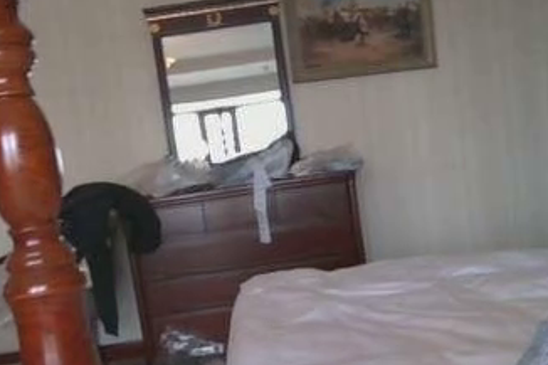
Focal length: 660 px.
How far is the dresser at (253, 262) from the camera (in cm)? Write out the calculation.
True span ≈ 115.5 cm
Opposite edges: (135, 282), (362, 245)
Apparent span = √((362 − 135)² + (282 − 245)²) = 230 px
Distance from the camera = focal length × true span / apparent span = 660 × 115.5 / 230 = 331.4 cm
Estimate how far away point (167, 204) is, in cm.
328.8
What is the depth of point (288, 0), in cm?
365.5
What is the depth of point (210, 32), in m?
3.626
